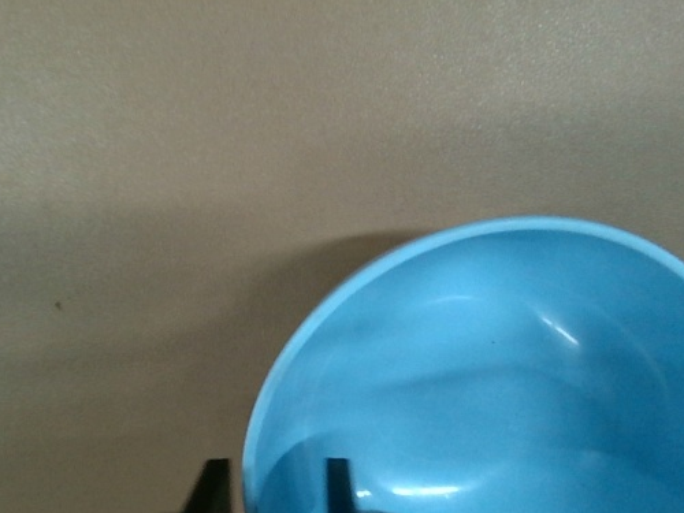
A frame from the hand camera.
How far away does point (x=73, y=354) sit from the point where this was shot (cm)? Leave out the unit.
17.2
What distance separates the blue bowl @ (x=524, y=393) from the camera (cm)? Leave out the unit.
18.3
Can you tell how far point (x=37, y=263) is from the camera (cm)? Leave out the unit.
16.5
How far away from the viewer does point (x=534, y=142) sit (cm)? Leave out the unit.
17.5
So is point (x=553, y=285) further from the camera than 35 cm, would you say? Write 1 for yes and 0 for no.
0
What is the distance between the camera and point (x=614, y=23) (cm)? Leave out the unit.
17.0
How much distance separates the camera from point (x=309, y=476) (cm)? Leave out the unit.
16.7
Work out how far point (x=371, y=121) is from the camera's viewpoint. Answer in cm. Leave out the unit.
16.8
